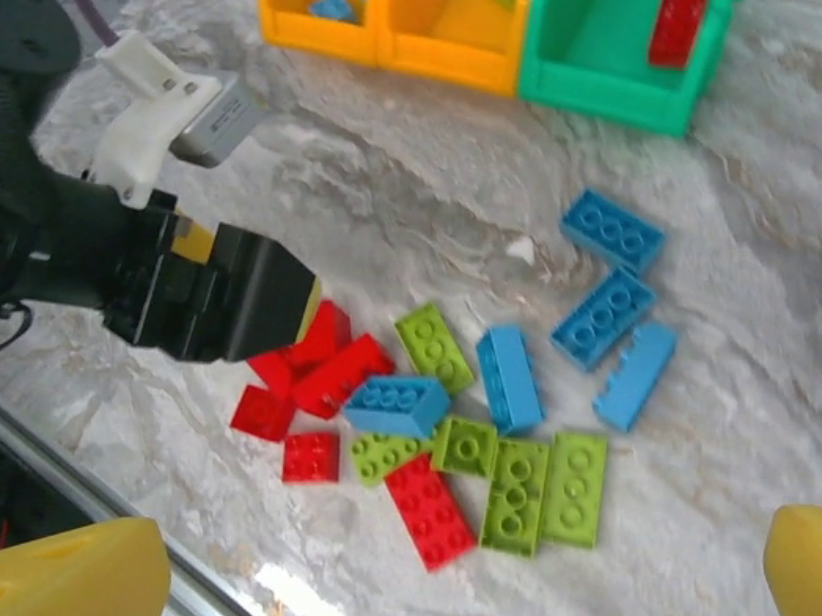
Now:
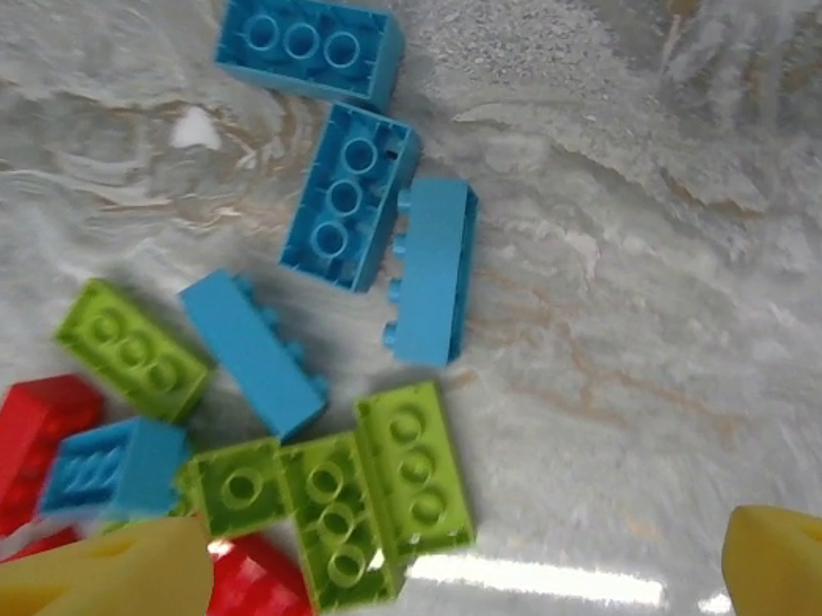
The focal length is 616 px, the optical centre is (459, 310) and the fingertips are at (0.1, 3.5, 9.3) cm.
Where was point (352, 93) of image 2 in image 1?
[630, 266]
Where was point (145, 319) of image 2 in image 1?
[447, 336]
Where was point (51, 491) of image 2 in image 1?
[353, 400]
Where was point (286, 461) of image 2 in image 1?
[503, 446]
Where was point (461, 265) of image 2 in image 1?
[653, 382]
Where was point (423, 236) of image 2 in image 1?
[640, 355]
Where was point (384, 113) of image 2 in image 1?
[642, 283]
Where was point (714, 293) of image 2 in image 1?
[804, 465]
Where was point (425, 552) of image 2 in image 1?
[557, 544]
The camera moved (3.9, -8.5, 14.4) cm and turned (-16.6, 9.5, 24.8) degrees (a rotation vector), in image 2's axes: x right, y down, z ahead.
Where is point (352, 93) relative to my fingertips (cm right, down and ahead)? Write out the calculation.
Match in image 1: (630, 266)
Lens distortion: small
Corrected for the turn = (630, 266) rotated by (16.6, -9.5, -24.8) degrees = (460, 36)
Parallax in x = 460 − 352 = 108 px
Pixels from centre = 460 − 459 = 1 px
Depth = (focal length × move right − pixels from centre × move ahead) ÷ parallax = (616 × 3.9 − 1 × 14.4) ÷ 108 = (2402.4 − 14.4) ÷ 108 = 2388 ÷ 108 = 22.1 cm
Right of the camera = (x − centre x) × depth ÷ focal length = (352 − 459) × 22.1 ÷ 616 = -3.8 cm
Down from the camera = (y − centre y) × depth ÷ focal length = (93 − 310) × 22.1 ÷ 616 = -7.8 cm
From the fingertips = (right, down, depth) − fingertips = (-3.8, -7.8, 22.1) − (0.1, 3.5, 9.3) = (-3.9, -11.3, 12.8) cm
If I closed now, would that point be between the fingertips? no
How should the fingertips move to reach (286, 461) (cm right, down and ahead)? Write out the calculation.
Match in image 1: (503, 446)
Lens distortion: small
Corrected for the turn = (503, 446) rotated by (16.6, -9.5, -24.8) degrees = (417, 262)
Parallax in y = 262 − 461 = -199 px
Pixels from centre = 262 − 310 = -48 px
Depth = (focal length × move down − pixels from centre × move ahead) ÷ parallax = (616 × (-8.5) − (-48) × 14.4) ÷ (-199) = (-5236 − (-691.2)) ÷ (-199) = -4544.8 ÷ (-199) = 22.8 cm
Right of the camera = (x − centre x) × depth ÷ focal length = (286 − 459) × 22.8 ÷ 616 = -6.4 cm
Down from the camera = (y − centre y) × depth ÷ focal length = (461 − 310) × 22.8 ÷ 616 = 5.6 cm
From the fingertips = (right, down, depth) − fingertips = (-6.4, 5.6, 22.8) − (0.1, 3.5, 9.3) = (-6.5, 2.1, 13.5) cm
If I closed now, would that point be between the fingertips? no
